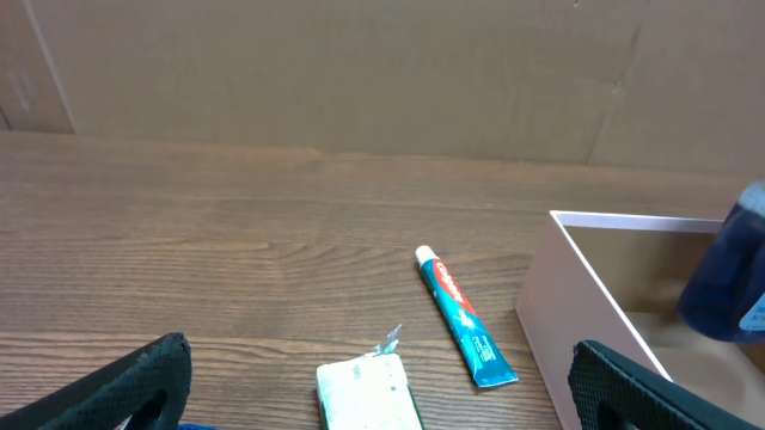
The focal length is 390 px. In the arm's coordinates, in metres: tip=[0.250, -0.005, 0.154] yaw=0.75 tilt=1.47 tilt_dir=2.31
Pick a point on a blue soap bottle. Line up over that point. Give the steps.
Blue soap bottle: at (721, 305)
Going straight down, the gripper lands: below the picture
Offset right in the picture ≈ 0.229 m
Offset up in the picture ≈ 0.118 m
Picture right, in the arm's axes = (cos(yaw), sin(yaw)) = (cos(0.75), sin(0.75)) = (0.732, 0.682)
Picture up, in the arm's axes = (-sin(yaw), cos(yaw)) = (-0.682, 0.732)
Move = offset right · picture right + offset up · picture up = 0.229 · (0.732, 0.682) + 0.118 · (-0.682, 0.732) = (0.087, 0.243) m
Goal = tip + move = (0.250, -0.005) + (0.087, 0.243) = (0.337, 0.238) m
Length of the move = √(0.087² + 0.243²) = 0.258 m
Lined up to begin with (within 0.02 m)? 0.258 ≥ 0.02, so no
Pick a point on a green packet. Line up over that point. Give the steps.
Green packet: at (362, 384)
Going straight down, the gripper lands: below the picture
Offset right in the picture ≈ 0.001 m
Offset up in the picture ≈ 0.086 m
Picture right, in the arm's axes = (cos(yaw), sin(yaw)) = (cos(0.75), sin(0.75)) = (0.732, 0.682)
Picture up, in the arm's axes = (-sin(yaw), cos(yaw)) = (-0.682, 0.732)
Move = offset right · picture right + offset up · picture up = 0.001 · (0.732, 0.682) + 0.086 · (-0.682, 0.732) = (-0.058, 0.064) m
Goal = tip + move = (0.250, -0.005) + (-0.058, 0.064) = (0.192, 0.059) m
Length of the move = √((-0.058)² + 0.064²) = 0.086 m
Lined up to begin with (within 0.02 m)? 0.086 ≥ 0.02, so no
